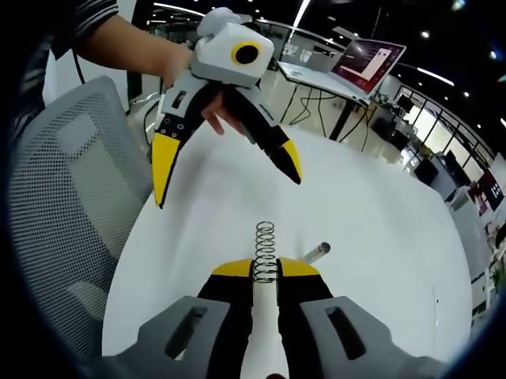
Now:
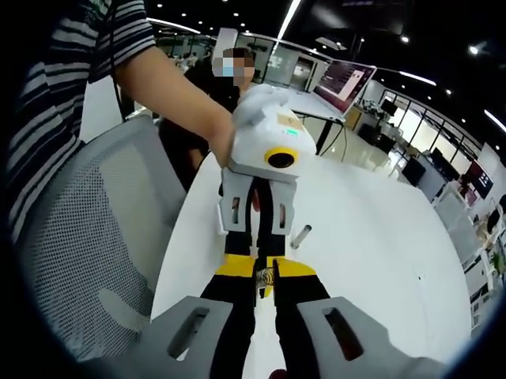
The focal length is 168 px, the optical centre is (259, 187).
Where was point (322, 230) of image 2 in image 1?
[343, 240]
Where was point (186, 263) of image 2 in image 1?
[143, 278]
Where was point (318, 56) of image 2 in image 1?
[334, 46]
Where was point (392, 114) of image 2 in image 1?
[408, 111]
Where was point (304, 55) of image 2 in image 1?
[320, 45]
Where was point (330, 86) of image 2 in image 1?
[352, 65]
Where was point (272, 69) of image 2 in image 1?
[288, 57]
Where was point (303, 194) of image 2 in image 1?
[319, 187]
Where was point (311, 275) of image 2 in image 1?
on the gripper
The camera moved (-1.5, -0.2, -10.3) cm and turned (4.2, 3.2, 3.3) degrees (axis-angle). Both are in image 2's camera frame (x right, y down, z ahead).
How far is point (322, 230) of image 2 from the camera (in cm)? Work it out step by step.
Same point in image 1: (343, 240)
Lens distortion: too large to triangulate
Estimated depth ≈ 31.7 cm
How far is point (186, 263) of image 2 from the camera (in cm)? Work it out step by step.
Same point in image 1: (143, 278)
Lens distortion: too large to triangulate
Estimated depth ≈ 21.2 cm
